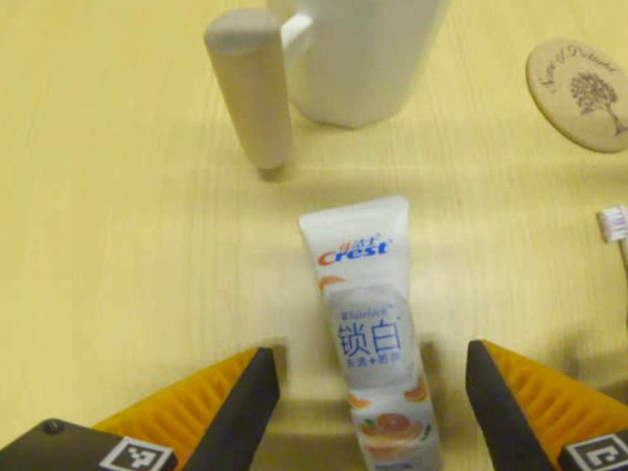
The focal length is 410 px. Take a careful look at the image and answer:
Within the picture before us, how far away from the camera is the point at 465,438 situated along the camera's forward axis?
0.178 metres

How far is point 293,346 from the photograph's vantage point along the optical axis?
192 millimetres

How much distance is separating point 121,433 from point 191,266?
0.392 feet

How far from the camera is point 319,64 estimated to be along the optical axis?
0.161 m

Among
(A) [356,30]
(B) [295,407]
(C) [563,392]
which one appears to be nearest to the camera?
(C) [563,392]

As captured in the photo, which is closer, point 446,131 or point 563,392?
point 563,392

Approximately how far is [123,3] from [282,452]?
1.219ft

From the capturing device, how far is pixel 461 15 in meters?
0.235

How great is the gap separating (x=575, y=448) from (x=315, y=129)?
0.208 meters

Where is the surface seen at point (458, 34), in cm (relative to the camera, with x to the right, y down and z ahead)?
(9.8, -15.8, 23.2)

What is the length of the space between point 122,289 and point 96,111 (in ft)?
0.428

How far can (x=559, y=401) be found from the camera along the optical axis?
97mm

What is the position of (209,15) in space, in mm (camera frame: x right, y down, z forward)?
(-82, -173, 240)

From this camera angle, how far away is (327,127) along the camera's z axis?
0.219 m

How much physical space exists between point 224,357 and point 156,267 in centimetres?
6.3

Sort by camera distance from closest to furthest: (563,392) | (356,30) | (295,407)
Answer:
(563,392), (356,30), (295,407)

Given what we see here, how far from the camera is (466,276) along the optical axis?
0.198 meters

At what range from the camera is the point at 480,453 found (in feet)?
0.575

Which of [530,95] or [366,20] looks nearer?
[366,20]

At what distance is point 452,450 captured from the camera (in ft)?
0.583

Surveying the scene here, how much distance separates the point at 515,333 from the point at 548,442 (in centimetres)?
11.9

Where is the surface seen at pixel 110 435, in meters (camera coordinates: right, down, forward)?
(-0.058, 0.063, 0.086)
